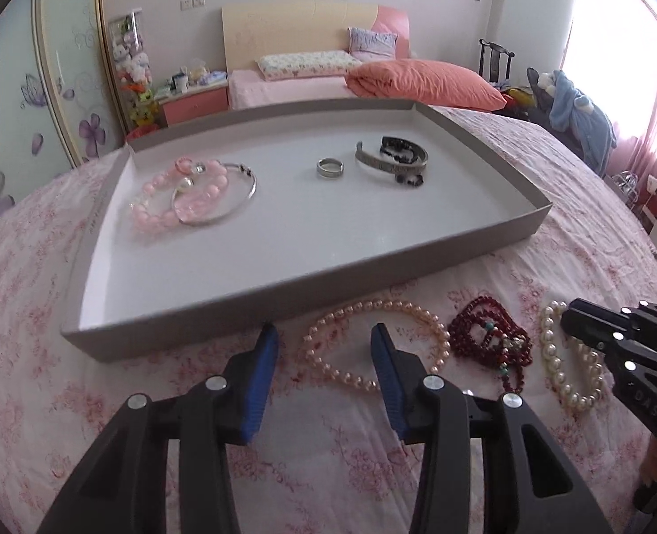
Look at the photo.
- Which of the two, the nightstand at <193, 101> or the spot at pixel <540, 297>, is further from the camera?
- the nightstand at <193, 101>
- Which of the two, the metal cuff at <393, 164> or the orange quilt at <420, 84>, is further from the camera?
- the orange quilt
- Which of the two, the spot at pixel <526, 303> or the spot at pixel <452, 169>, is further from the camera?
- the spot at pixel <452, 169>
- Which of the two, the spot at pixel <217, 178> or the spot at pixel <470, 145>, is further from the camera?
- the spot at pixel <470, 145>
- Which of the two, the spot at pixel <135, 137> or the spot at pixel <366, 290>, is further from the camera?
- the spot at pixel <135, 137>
- Distance of the metal cuff at <393, 164> relative to the orange quilt at <420, 84> in mm? No need to be exact.
- around 1048 millimetres
- I'm wondering how far the spot at pixel <452, 169> is from the nightstand at <193, 101>. Report lengths in mm. No need to be exact.
- around 1796 millimetres
